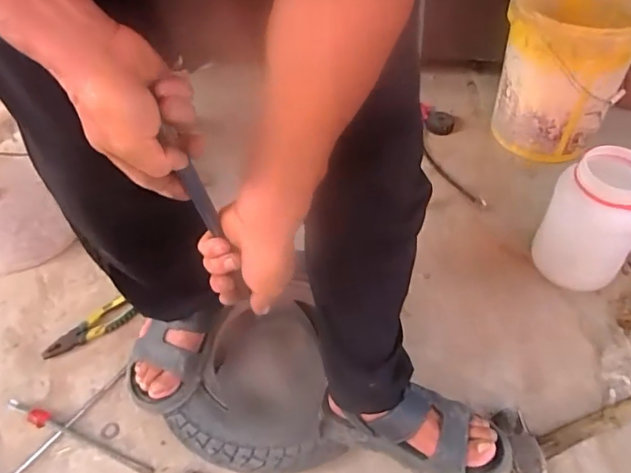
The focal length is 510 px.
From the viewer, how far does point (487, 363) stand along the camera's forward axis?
3.108ft

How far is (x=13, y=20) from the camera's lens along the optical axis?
34.6cm

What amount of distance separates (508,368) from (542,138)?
639 mm

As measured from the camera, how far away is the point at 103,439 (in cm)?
89.0

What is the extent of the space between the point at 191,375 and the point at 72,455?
0.245m

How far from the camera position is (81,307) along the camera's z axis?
3.577 ft

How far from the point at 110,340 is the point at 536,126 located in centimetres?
108.3

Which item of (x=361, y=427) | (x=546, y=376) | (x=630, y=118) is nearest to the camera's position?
(x=361, y=427)

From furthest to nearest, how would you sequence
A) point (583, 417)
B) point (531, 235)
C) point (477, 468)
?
point (531, 235) → point (583, 417) → point (477, 468)

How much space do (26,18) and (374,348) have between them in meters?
0.515

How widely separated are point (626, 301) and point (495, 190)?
1.245ft

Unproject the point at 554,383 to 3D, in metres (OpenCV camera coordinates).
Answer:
(0.444, 0.273, 0.917)

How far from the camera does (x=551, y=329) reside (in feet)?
3.231

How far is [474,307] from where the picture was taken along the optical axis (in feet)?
3.373

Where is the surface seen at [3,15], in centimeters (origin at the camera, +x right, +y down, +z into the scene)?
(-19.5, -13.9, 34.4)

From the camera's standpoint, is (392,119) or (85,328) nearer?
(392,119)

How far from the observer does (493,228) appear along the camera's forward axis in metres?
1.153

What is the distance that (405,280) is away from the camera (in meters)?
0.641

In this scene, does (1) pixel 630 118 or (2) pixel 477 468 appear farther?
(1) pixel 630 118

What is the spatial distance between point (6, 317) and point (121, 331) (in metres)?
0.249

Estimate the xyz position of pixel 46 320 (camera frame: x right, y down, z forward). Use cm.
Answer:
(-52.3, 16.7, 106.3)

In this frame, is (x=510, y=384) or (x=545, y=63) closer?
(x=510, y=384)

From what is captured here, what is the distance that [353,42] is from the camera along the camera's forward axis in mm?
368
